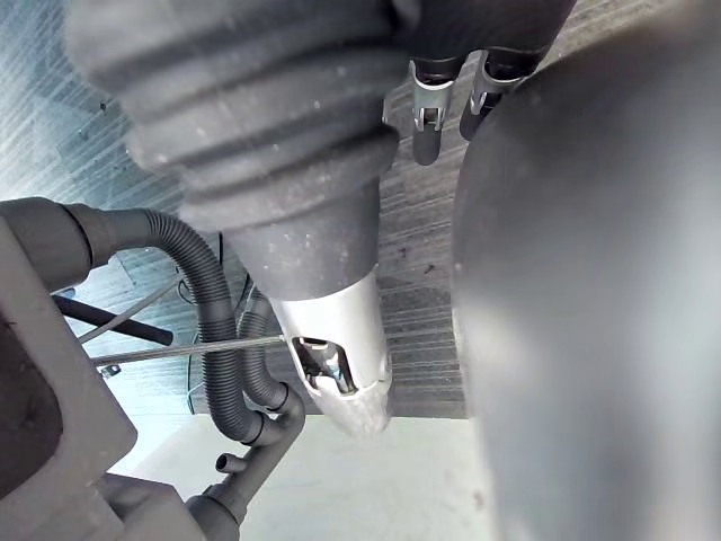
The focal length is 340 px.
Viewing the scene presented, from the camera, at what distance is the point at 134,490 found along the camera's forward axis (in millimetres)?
276

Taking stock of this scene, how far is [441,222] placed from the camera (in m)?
0.638

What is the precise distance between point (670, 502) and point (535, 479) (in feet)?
0.065

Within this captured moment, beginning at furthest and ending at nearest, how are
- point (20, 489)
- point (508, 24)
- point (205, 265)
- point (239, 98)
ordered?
point (205, 265) > point (20, 489) > point (508, 24) > point (239, 98)

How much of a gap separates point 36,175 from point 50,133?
0.166 m

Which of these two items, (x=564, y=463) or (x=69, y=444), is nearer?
(x=564, y=463)

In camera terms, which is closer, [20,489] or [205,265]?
[20,489]

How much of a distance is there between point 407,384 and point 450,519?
262 mm

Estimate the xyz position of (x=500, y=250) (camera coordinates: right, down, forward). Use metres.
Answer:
(0.023, -0.005, 0.054)

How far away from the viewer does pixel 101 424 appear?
24.0 cm

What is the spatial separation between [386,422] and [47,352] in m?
0.269

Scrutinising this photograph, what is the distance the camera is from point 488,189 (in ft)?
0.197

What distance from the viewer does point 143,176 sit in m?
0.869

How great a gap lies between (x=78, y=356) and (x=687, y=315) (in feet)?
1.019

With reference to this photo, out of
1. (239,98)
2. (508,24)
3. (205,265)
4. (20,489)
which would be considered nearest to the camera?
(239,98)

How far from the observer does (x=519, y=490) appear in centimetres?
6.8

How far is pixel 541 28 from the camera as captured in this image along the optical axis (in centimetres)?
6.3

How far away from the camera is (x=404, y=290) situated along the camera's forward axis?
71.2 centimetres

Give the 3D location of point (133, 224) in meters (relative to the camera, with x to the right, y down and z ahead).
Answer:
(-0.258, -0.068, 0.400)

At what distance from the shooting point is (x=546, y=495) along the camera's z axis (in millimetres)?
63

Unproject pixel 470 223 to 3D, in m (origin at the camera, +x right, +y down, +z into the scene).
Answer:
(0.022, -0.011, 0.063)

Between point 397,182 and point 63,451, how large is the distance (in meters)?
0.587
